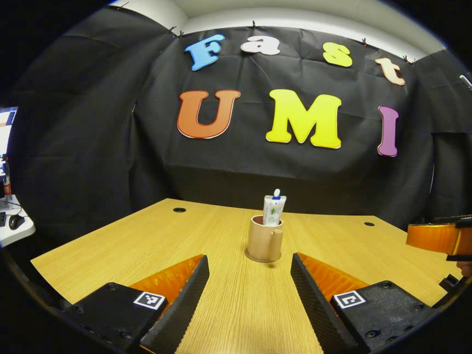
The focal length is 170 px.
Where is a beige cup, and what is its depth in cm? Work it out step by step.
Position in the image: (262, 251)
Endpoints: (248, 236), (281, 242)
Apparent size = √((281 − 248)² + (242 − 236)²) = 34 px
Physical size ≈ 7.5 cm
Depth = focal length × physical size ÷ apparent size = 170 × 7.5 ÷ 34 = 37.5 cm
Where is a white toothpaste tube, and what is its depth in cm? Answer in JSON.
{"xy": [274, 201], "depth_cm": 36.3}
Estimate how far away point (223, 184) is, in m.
0.759
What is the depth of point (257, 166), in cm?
74.2
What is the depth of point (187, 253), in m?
0.347
